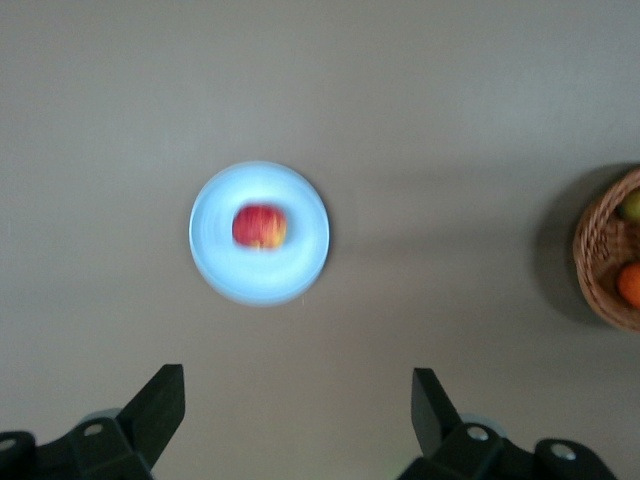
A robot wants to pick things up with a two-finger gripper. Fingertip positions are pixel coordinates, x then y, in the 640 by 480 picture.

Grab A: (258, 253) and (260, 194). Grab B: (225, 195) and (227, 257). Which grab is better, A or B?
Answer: A

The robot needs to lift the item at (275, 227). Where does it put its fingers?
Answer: [[227, 219], [293, 229]]

